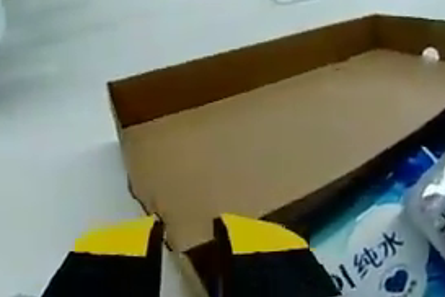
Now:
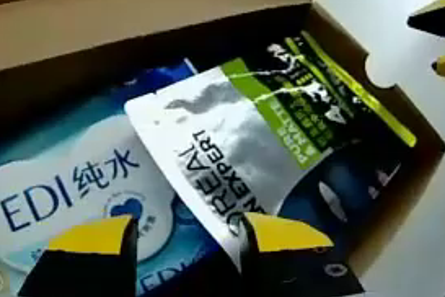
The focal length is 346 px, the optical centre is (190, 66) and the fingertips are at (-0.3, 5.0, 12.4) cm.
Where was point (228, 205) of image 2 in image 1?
out of view
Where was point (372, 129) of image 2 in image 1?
out of view
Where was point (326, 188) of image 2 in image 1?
out of view
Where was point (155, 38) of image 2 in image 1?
[408, 137]
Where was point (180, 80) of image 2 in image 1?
[427, 168]
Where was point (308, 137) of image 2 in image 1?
out of view
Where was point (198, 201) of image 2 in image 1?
out of view
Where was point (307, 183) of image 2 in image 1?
out of view
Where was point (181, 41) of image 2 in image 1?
[421, 133]
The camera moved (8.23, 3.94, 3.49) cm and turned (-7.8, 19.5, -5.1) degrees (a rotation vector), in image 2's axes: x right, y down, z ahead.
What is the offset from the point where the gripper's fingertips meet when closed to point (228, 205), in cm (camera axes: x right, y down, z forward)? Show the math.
Match in image 1: out of view, so can't triangulate
Estimated depth ≈ 14.5 cm
Right of the camera ≈ 1.7 cm
Down from the camera ≈ 6.2 cm
From the fingertips = (right, down, depth) - fingertips = (1.7, 6.2, 14.5) - (-0.3, 5.0, 12.4) = (2.0, 1.2, 2.1) cm
Between the fingers? no
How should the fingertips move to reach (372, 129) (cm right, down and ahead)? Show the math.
Match in image 1: out of view, so can't triangulate
Estimated depth ≈ 20.2 cm
Right of the camera ≈ 12.0 cm
Down from the camera ≈ 4.2 cm
From the fingertips = (right, down, depth) - fingertips = (12.0, 4.2, 20.2) - (-0.3, 5.0, 12.4) = (12.3, -0.8, 7.8) cm
Between the fingers? no
